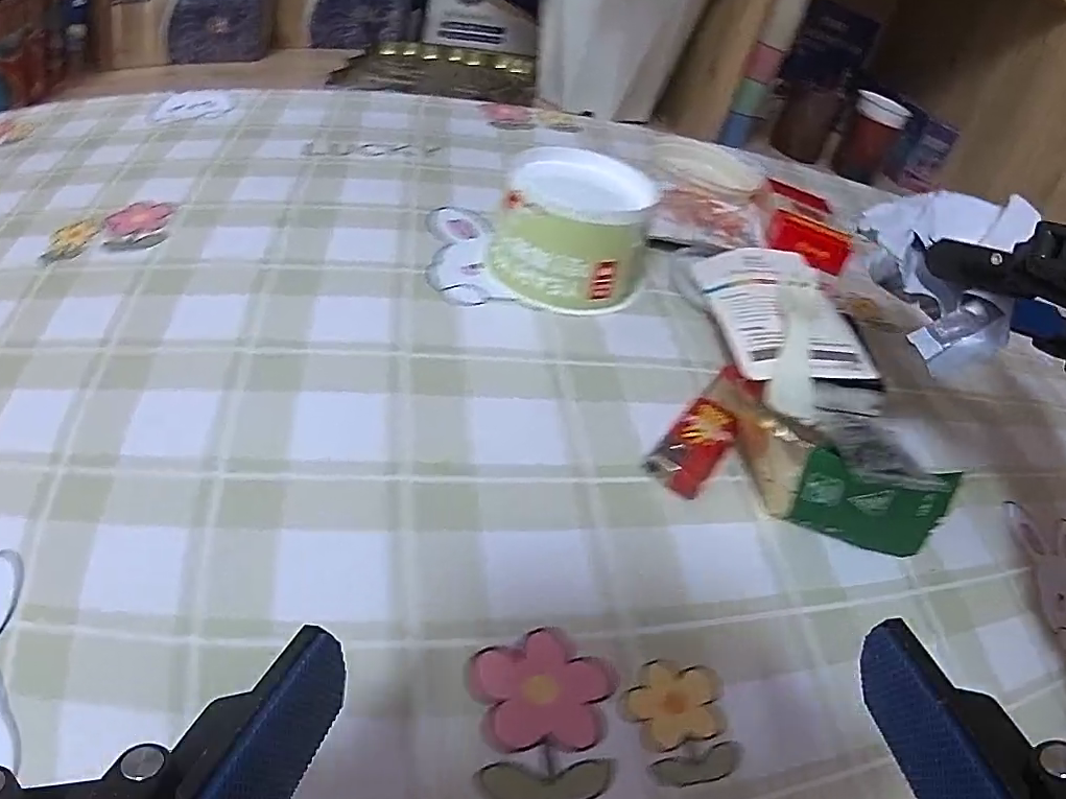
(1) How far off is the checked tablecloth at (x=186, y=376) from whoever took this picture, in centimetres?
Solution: That's 21.2 cm.
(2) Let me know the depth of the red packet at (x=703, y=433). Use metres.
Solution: Depth: 0.251 m.
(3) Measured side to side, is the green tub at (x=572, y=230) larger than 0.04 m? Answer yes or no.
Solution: yes
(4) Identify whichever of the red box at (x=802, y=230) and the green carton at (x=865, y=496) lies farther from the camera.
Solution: I think the red box.
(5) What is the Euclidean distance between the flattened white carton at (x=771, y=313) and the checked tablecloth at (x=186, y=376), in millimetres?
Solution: That's roughly 263 mm.
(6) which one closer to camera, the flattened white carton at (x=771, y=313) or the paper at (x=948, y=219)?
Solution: Looks like the paper.
